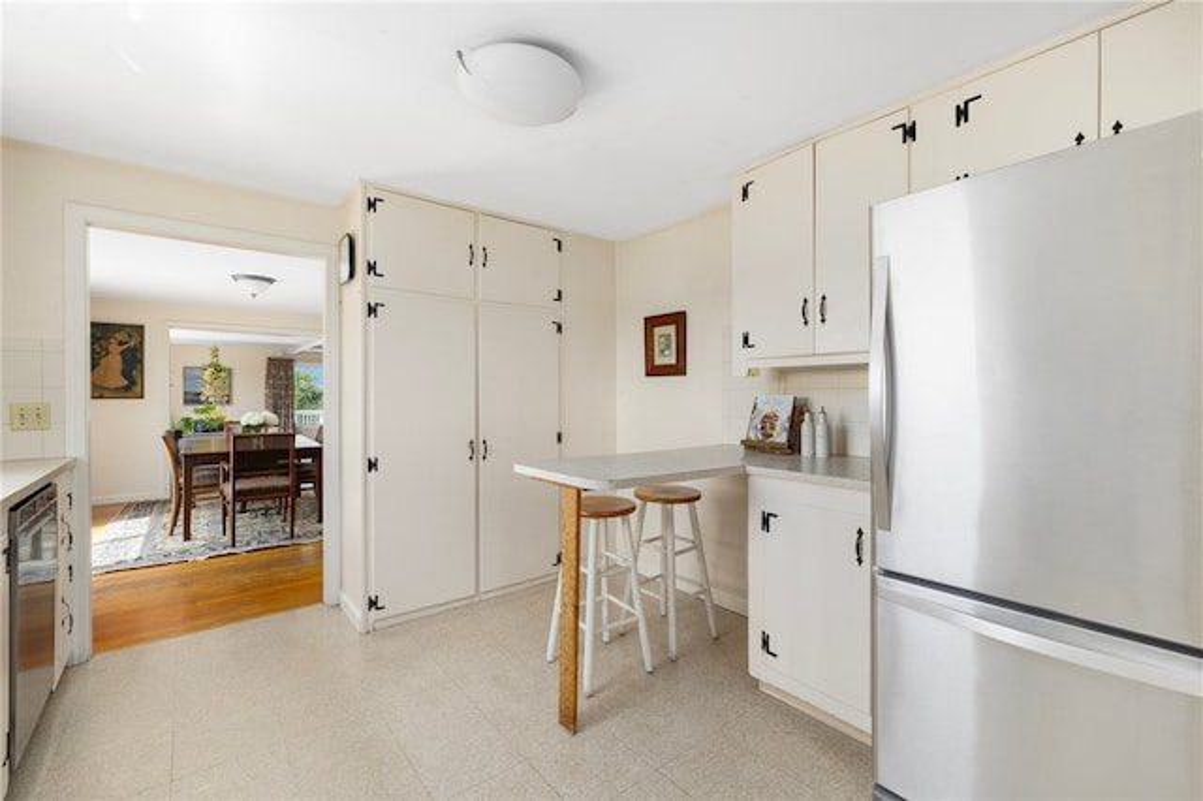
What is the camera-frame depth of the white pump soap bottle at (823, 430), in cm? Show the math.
Edge pixels: (822, 407), (822, 458)
True span parallel to the image plane ≈ 22.5 cm
Apparent span = 458 - 407 = 51 px
Focal length ≈ 550 px
Depth = focal length * true span / apparent span = 550 * 22.5 / 51 = 242.6 cm
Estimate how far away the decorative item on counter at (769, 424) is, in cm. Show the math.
Edge pixels: (741, 442), (800, 442)
True span parallel to the image plane ≈ 28.3 cm
Apparent span = 800 - 741 = 59 px
Depth = focal length * true span / apparent span = 550 * 28.3 / 59 = 263.8 cm
